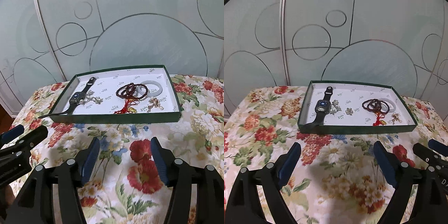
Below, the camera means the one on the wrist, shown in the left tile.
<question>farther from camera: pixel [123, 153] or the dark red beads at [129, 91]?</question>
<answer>It would be the dark red beads at [129, 91].</answer>
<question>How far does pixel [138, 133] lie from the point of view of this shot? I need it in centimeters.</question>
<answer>22.4 cm.</answer>
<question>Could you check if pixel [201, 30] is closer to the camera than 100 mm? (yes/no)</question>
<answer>no</answer>
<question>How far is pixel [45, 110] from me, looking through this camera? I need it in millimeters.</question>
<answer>Roughly 368 mm.</answer>
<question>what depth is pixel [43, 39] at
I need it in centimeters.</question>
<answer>Maybe 36.7 cm.</answer>
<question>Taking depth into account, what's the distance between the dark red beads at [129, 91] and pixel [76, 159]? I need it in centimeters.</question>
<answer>Estimated: 24.1 cm.</answer>
